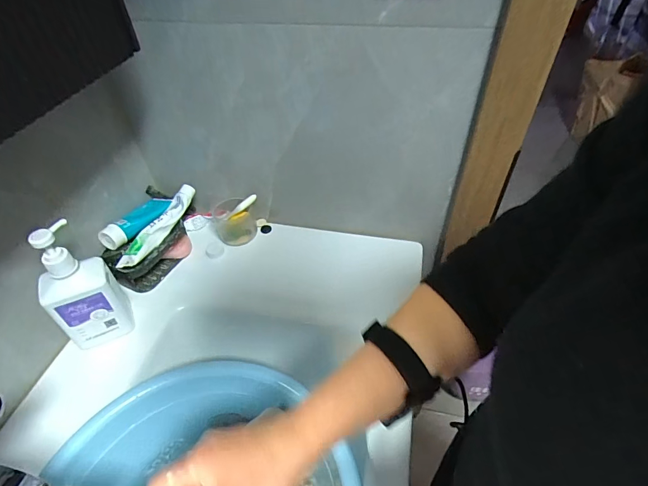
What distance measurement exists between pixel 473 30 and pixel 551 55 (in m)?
0.093

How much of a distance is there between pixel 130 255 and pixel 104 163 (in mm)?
182

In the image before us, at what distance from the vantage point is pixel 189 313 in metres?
0.608

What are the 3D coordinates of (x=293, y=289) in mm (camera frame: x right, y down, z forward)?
(-52, 79, 630)

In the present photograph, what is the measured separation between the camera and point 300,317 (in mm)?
595

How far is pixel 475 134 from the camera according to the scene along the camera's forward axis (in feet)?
1.649

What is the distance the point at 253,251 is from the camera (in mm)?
694

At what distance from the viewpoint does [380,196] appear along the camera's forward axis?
0.653m

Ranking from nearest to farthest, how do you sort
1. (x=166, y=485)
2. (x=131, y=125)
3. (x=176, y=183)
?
(x=166, y=485) < (x=131, y=125) < (x=176, y=183)

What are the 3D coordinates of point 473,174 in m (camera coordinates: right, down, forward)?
(0.219, -0.100, 0.545)

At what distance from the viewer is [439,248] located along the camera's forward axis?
68.0 centimetres

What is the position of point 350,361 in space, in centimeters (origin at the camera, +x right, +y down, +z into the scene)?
(2.3, 10.5, 32.8)

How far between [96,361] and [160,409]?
0.477 feet

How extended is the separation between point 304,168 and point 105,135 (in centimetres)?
33.6

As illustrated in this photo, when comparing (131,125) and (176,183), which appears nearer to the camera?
(131,125)

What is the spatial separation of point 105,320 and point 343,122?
450 millimetres

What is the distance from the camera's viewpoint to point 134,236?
627 millimetres

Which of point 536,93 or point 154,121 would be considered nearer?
point 536,93

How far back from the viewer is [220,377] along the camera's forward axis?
50.9 centimetres

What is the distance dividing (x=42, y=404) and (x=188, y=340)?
201 millimetres

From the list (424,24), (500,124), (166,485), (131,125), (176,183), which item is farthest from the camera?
(176,183)

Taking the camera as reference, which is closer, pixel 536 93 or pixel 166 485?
pixel 166 485

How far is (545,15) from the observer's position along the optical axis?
15.39 inches
